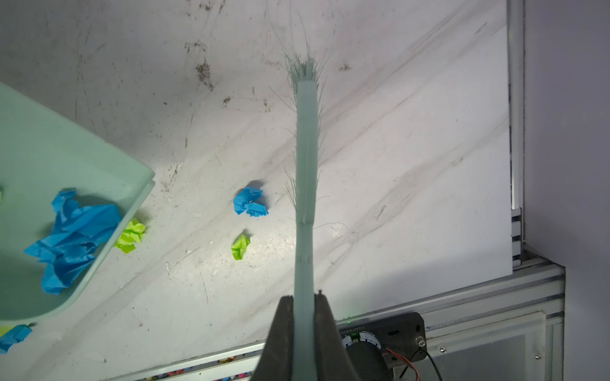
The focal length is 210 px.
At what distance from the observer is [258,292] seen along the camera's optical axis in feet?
0.930

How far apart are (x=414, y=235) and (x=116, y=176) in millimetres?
313

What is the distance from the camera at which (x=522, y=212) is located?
1.040 feet

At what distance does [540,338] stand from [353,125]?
0.418 metres

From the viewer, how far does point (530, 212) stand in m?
0.316

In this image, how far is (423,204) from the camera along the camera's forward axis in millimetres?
277

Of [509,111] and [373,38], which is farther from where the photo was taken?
[509,111]

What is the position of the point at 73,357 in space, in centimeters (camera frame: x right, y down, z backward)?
(-30.2, 21.4, -28.3)

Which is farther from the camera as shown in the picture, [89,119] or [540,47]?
[540,47]

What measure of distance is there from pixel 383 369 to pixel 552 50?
1.455 ft

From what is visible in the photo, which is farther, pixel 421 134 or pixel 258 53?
pixel 421 134

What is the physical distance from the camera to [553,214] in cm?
29.4

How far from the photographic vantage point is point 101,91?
0.230 metres

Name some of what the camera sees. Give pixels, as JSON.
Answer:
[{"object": "pale green brush", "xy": [307, 148]}]

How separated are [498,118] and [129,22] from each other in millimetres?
430

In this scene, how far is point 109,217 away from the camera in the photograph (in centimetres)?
14.2

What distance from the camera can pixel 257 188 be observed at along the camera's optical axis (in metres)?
0.260

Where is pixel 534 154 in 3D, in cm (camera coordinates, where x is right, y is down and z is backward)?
(32.8, -3.9, -30.0)
